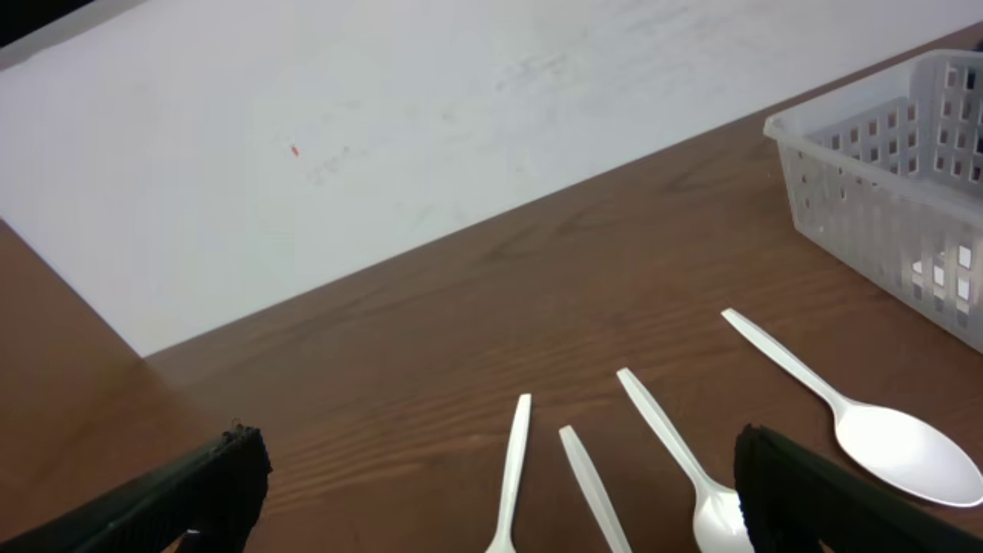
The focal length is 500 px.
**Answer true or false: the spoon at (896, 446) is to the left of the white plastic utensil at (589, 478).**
false

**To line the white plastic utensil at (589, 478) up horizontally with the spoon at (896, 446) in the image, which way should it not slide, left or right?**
left

